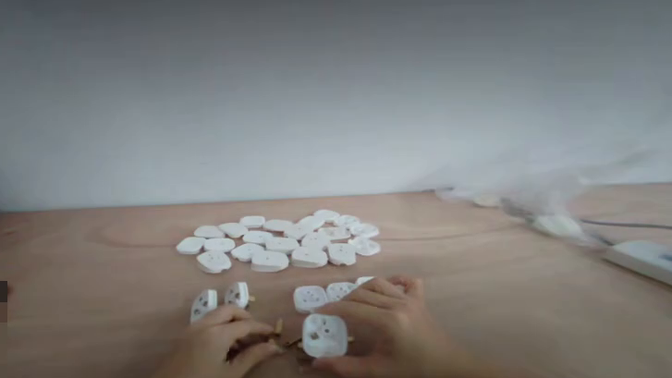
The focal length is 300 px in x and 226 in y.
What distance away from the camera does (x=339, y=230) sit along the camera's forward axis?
0.513 meters

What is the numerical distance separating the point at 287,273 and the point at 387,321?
0.183m

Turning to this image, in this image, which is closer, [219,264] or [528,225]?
[219,264]

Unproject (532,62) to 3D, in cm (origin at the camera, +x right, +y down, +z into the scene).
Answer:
(33.7, -29.3, 61.6)

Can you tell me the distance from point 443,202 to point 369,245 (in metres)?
0.271

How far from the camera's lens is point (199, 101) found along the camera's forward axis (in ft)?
2.210

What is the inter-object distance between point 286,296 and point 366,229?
0.727 ft

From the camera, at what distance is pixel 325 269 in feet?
1.321

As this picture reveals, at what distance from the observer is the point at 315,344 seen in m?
0.255

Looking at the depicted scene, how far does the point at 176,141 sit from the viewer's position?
0.685 metres

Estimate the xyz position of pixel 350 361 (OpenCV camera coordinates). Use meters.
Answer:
(0.011, 0.183, 0.238)

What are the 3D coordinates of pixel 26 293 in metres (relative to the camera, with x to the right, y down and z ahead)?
(-0.397, 0.179, 0.318)

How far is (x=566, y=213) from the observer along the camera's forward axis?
0.555m

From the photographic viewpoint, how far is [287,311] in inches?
12.77

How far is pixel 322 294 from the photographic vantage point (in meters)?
0.354

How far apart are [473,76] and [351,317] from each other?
2.023 feet

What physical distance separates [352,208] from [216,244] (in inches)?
11.13

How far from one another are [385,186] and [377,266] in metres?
0.325

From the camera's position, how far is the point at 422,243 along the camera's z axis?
493 millimetres
